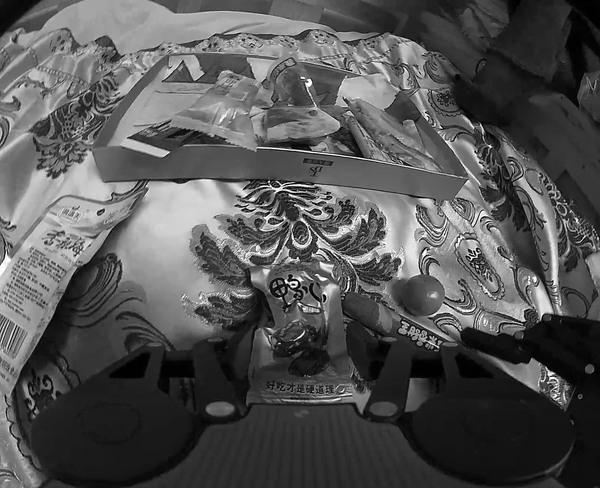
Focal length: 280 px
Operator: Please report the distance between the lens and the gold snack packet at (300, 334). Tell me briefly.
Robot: 14.0 cm.
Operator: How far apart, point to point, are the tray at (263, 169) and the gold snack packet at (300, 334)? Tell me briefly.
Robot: About 13.2 cm apart.
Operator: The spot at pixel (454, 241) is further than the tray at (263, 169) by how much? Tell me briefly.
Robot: Around 5.5 cm deeper.
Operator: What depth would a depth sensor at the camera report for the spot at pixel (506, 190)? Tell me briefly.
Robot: It's roughly 32.1 cm from the lens.
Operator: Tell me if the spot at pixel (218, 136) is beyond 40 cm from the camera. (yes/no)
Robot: No.
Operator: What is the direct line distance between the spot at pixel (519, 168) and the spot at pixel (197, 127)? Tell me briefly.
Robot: roughly 39.8 cm
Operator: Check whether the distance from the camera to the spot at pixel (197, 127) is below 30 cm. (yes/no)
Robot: Yes.
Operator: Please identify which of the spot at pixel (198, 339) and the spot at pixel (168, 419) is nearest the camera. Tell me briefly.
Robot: Going with the spot at pixel (168, 419).
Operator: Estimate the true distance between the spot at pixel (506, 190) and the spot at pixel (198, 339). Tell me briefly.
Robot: Estimated: 42.9 cm.
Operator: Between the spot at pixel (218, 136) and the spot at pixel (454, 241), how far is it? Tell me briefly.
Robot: My estimate is 24.5 cm.
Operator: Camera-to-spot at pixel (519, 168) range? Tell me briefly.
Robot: About 28.7 cm.
